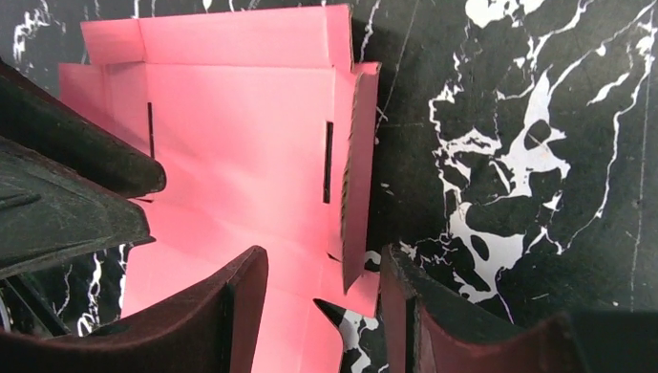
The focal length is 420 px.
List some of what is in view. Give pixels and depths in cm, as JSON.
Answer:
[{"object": "sheet", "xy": [233, 155], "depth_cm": 20.3}]

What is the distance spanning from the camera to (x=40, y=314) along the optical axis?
14.54 inches

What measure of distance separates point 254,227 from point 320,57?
0.282 ft

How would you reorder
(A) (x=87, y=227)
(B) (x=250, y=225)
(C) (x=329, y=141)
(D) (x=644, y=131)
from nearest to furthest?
(D) (x=644, y=131)
(A) (x=87, y=227)
(C) (x=329, y=141)
(B) (x=250, y=225)

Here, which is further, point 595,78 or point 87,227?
point 87,227

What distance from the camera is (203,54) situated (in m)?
0.200

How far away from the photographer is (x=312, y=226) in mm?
183

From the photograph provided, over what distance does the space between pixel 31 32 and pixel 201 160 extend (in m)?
0.199

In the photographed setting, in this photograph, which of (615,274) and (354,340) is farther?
(354,340)

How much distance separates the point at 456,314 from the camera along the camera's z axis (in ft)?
0.264

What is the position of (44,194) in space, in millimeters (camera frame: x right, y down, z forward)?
(-94, 3, 139)

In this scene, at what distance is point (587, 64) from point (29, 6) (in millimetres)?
352

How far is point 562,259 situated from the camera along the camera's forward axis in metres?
0.131

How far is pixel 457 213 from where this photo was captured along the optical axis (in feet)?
0.490

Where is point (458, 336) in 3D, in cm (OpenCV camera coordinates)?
(2.0, 2.3, 6.3)

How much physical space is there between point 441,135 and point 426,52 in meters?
0.030

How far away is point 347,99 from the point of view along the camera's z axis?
0.157 m

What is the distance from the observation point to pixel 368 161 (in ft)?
0.523
